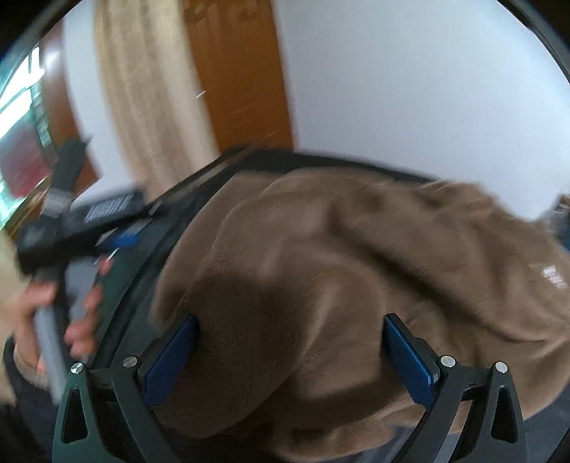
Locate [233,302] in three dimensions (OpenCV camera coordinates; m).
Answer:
(-0.028, 0.027, 0.110)

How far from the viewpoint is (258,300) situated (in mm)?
108

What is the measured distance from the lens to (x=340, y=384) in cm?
8.5

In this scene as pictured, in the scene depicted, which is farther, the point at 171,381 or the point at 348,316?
the point at 348,316

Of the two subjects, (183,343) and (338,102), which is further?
(338,102)

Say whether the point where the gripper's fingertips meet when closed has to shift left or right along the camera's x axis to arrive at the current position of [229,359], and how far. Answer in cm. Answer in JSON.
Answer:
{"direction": "left", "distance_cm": 2.8}

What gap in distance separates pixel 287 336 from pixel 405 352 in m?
0.053

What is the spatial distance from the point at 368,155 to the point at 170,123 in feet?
4.296

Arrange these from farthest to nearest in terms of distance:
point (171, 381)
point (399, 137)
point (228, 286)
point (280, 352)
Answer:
point (399, 137) > point (228, 286) > point (280, 352) > point (171, 381)

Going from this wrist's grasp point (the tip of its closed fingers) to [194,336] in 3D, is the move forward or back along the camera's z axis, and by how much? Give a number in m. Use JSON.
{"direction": "back", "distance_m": 0.033}

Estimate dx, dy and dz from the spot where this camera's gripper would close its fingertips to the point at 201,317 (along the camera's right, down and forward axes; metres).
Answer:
(-0.047, -0.001, -0.022)

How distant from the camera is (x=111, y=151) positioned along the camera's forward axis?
64.9cm

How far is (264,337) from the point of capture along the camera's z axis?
0.318 ft

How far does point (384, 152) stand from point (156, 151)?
4.560 ft

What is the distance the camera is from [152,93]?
0.558 meters

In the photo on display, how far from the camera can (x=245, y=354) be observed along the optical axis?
0.094 metres

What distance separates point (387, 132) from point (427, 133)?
11.08 inches

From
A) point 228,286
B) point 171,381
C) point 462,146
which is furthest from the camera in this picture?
point 462,146

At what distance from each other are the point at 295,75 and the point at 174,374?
1.856m

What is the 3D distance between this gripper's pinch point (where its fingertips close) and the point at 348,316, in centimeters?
4.2

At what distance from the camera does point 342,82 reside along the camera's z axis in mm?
1147

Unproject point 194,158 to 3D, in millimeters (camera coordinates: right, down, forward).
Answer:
(-396, -390, 820)

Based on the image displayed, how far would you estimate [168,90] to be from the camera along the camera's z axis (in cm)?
59.1

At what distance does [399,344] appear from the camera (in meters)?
0.081

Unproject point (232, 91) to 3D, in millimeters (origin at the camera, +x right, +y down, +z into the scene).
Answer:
(-314, -906, 990)

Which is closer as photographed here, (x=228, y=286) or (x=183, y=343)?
(x=183, y=343)

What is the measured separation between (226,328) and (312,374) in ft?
0.156
